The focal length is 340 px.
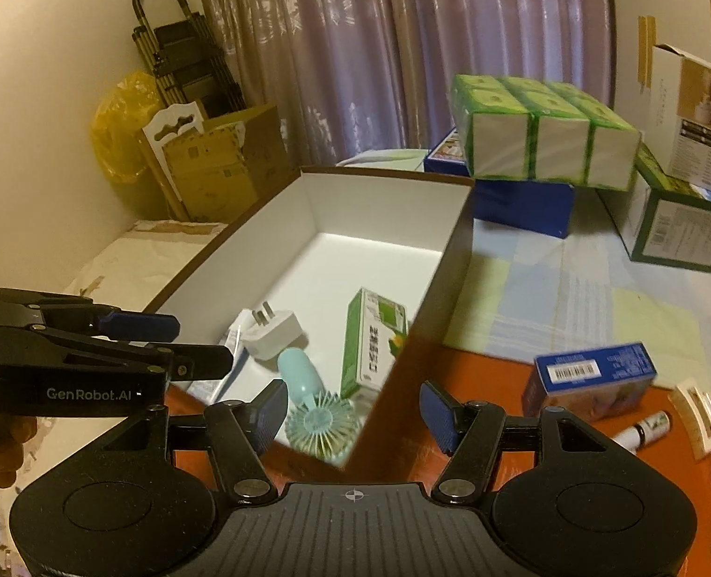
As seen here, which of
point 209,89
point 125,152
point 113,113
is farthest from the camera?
point 209,89

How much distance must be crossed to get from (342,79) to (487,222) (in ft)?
4.303

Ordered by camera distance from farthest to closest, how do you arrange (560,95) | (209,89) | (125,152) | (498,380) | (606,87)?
(209,89) → (125,152) → (606,87) → (560,95) → (498,380)

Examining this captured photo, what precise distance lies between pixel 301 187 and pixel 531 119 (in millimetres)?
325

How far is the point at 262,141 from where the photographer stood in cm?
112.2

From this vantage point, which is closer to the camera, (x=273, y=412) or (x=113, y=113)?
(x=273, y=412)

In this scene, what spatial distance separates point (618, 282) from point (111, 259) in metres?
1.660

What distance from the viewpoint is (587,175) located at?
37.9 cm

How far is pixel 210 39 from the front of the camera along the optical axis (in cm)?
144.7

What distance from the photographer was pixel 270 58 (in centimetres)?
145.2

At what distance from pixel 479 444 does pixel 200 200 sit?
138.7 centimetres

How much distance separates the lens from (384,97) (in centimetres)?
143.9

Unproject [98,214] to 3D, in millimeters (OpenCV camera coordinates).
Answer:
(-1164, -350, 1251)

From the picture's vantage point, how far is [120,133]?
1.088m

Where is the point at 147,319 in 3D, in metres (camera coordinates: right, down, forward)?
(-0.129, 0.018, 0.189)

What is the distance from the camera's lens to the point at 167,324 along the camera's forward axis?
202mm

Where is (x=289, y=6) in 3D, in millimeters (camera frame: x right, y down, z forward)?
(-299, -1309, 1207)

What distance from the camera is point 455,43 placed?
3.677ft

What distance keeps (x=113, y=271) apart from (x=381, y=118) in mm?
1364

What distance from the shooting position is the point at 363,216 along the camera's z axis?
1.587ft

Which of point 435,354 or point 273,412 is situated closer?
point 273,412

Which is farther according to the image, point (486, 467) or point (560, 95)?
point (560, 95)

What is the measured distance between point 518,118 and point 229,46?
1.813 m
